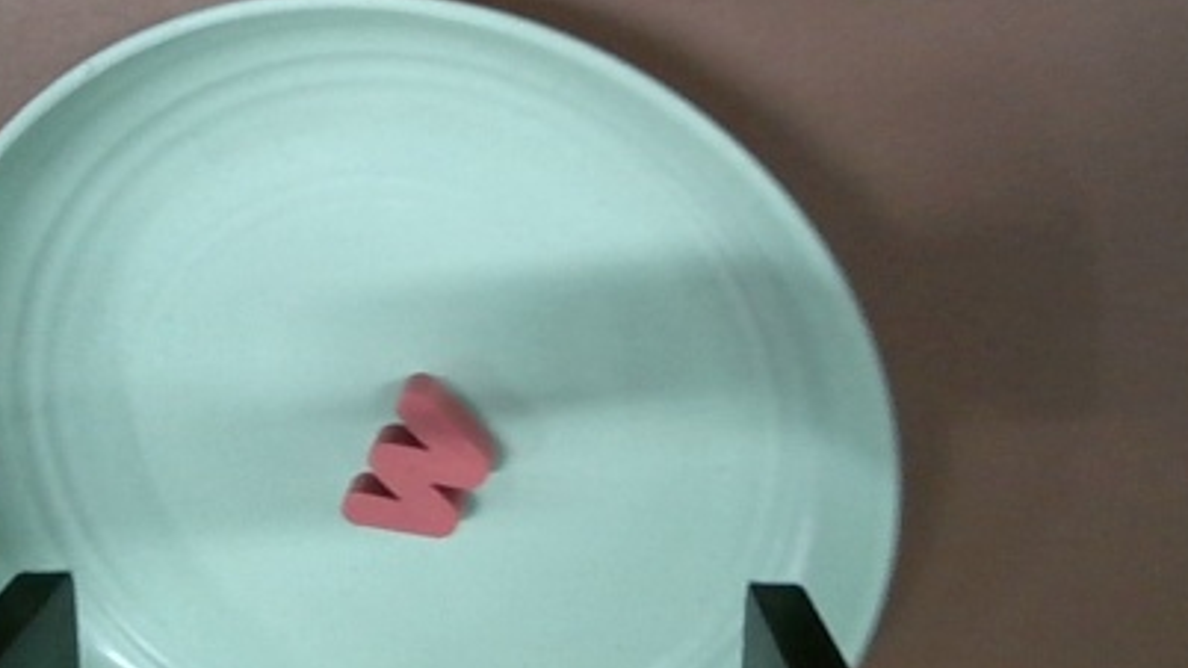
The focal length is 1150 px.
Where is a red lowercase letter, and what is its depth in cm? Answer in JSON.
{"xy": [421, 462], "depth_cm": 23.9}
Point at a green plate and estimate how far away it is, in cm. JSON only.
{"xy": [181, 258], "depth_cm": 24.1}
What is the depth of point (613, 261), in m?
0.228
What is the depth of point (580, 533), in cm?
24.8
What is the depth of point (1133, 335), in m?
0.222
